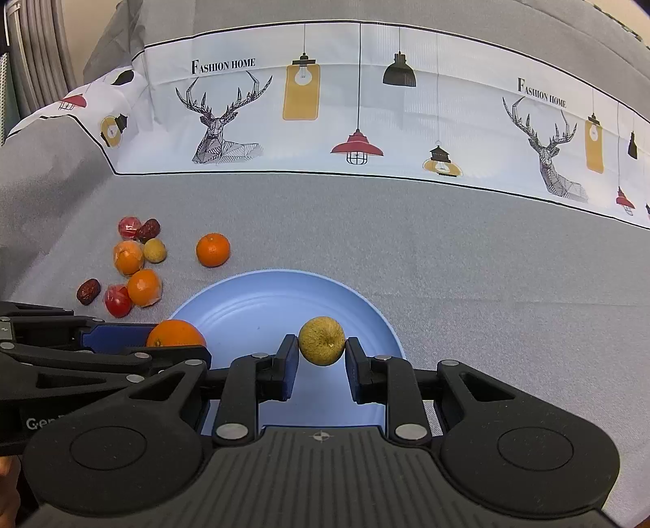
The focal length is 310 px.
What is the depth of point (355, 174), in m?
0.424
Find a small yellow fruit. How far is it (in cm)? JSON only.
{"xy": [321, 338], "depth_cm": 14.2}
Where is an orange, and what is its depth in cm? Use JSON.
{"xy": [143, 286], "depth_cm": 25.6}
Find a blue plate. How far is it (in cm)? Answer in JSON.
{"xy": [244, 314], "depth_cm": 26.1}
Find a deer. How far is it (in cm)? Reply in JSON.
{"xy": [213, 149], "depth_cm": 46.8}
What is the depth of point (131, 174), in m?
0.440
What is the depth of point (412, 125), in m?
0.452
